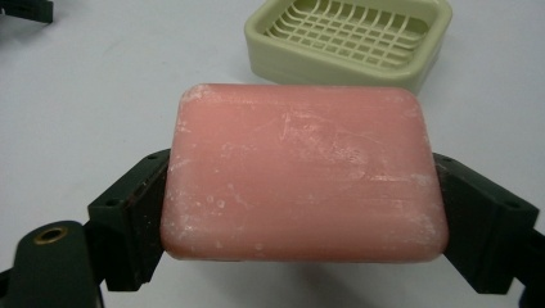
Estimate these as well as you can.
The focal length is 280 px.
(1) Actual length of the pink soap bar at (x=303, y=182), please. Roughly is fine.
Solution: 7 cm
